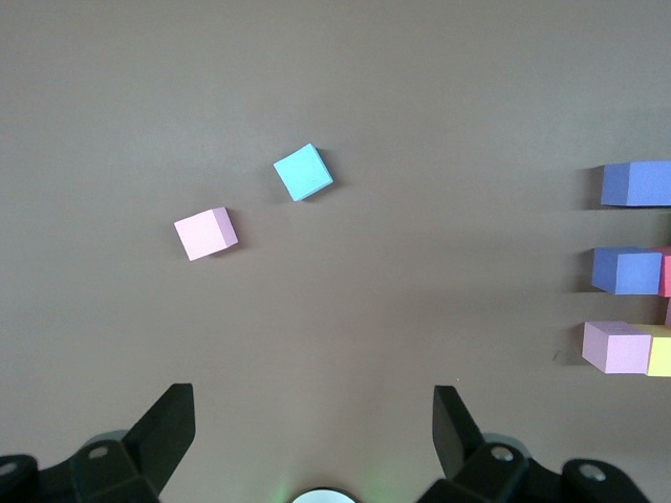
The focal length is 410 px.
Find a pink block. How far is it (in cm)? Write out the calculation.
Location: (206, 233)
Edge pixels: (182, 242), (231, 223)
Size in the image = √((231 - 182)² + (242 - 223)²) = 53 px
Physical size ≈ 7.7 cm
Distance = focal length × physical size / size in the image = 410 × 7.7 / 53 = 59.6 cm
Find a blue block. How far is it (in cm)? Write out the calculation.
Location: (625, 271)
Edge pixels: (626, 247), (626, 293)
Size in the image = 293 - 247 = 46 px
Physical size ≈ 6.8 cm
Distance = focal length × physical size / size in the image = 410 × 6.8 / 46 = 60.6 cm
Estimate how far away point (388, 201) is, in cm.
62.7
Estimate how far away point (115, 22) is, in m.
0.600
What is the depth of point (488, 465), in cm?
10.1
